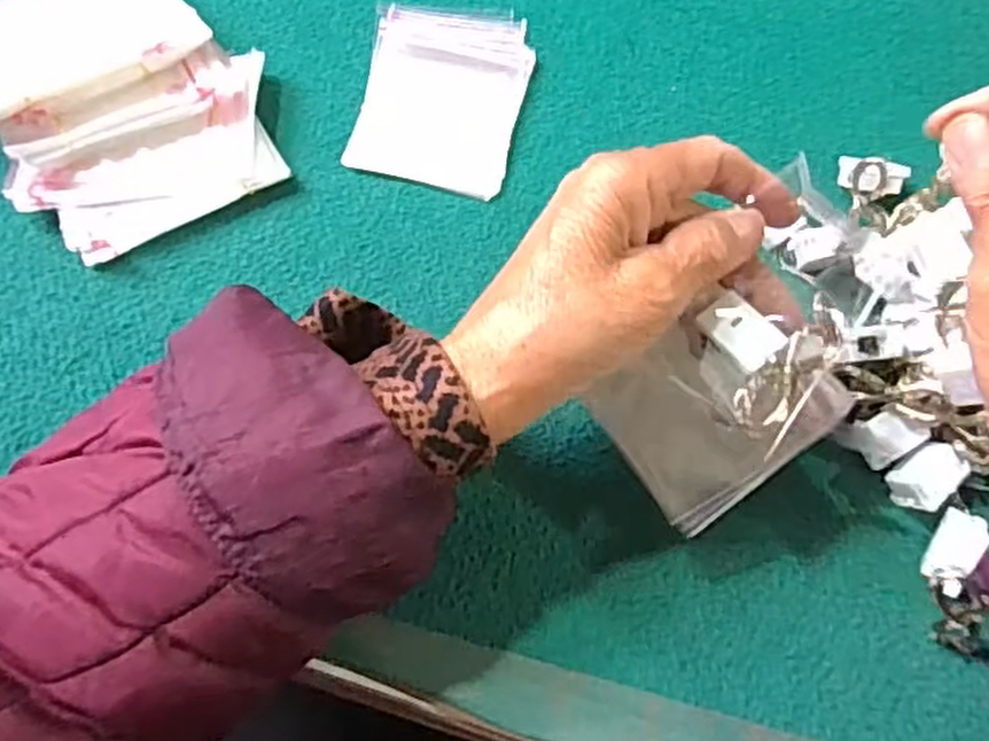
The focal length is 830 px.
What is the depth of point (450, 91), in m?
0.41
